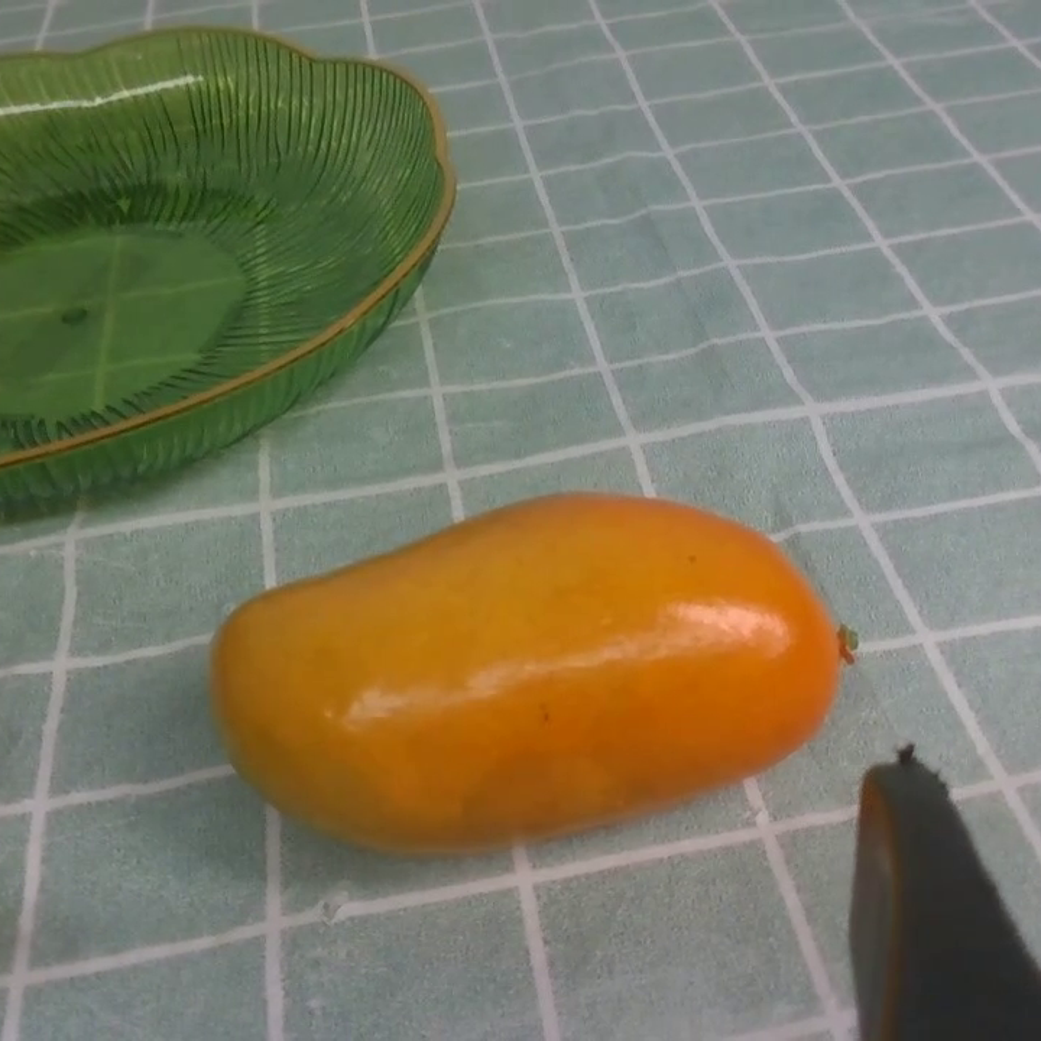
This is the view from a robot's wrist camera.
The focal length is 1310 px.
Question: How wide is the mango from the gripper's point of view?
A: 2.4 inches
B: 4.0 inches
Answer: A

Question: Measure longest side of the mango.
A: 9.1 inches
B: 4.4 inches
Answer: B

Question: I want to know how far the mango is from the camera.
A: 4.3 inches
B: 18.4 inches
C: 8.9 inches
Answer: C

